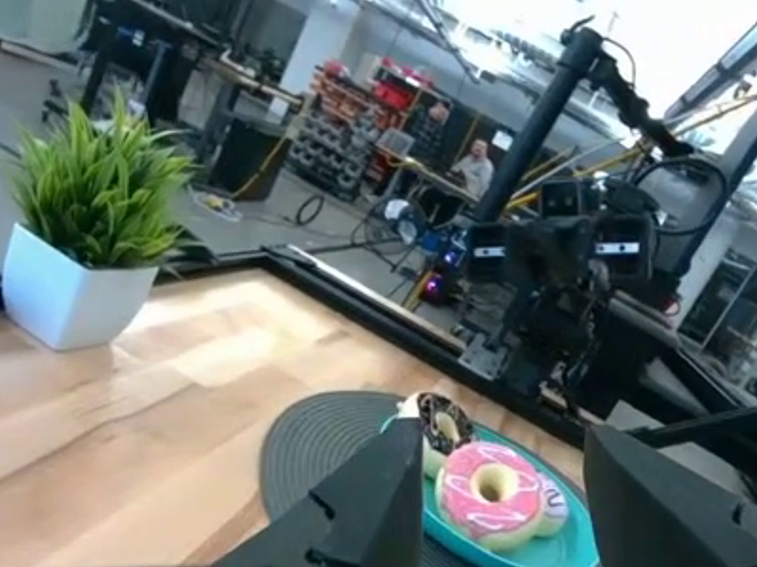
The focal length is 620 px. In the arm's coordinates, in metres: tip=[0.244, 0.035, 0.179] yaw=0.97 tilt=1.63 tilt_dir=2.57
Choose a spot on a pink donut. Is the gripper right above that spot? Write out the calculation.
Pink donut: at (492, 492)
Where the gripper would land: below the image
Error right in the image ≈ 0.111 m
Error up in the image ≈ 0.338 m
Image right, in the arm's axes = (cos(yaw), sin(yaw)) = (cos(0.97), sin(0.97)) = (0.565, 0.825)
Image up, in the arm's axes = (-sin(yaw), cos(yaw)) = (-0.825, 0.565)
Move = error right × image right + error up × image up = 0.111 × (0.565, 0.825) + 0.338 × (-0.825, 0.565) = (-0.216, 0.283) m
Goal = tip + move = (0.244, 0.035) + (-0.216, 0.283) = (0.028, 0.318) m
Distance to move = √((-0.216)² + 0.283²) = 0.356 m
Lined up (within 0.02 m)? 0.356 ≥ 0.02, so no
